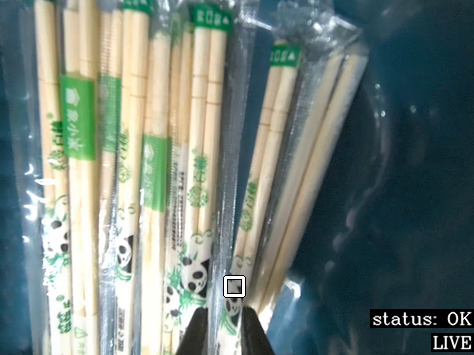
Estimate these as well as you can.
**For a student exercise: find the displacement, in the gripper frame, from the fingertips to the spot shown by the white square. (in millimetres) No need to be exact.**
Right by 4 mm; up by 10 mm; forward by 6 mm

